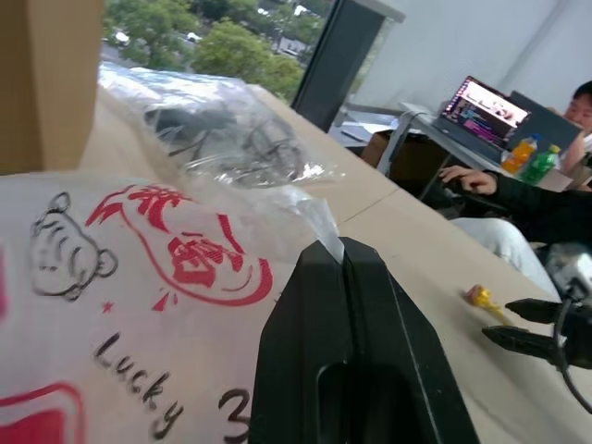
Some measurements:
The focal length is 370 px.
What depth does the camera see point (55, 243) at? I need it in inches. approximately 5.8 in
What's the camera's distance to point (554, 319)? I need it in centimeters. approximately 36.1 cm
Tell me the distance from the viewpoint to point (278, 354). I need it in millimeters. approximately 61 mm
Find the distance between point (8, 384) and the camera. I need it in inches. approximately 5.4 in
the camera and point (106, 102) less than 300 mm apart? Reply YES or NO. NO
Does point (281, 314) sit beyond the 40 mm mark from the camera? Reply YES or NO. YES
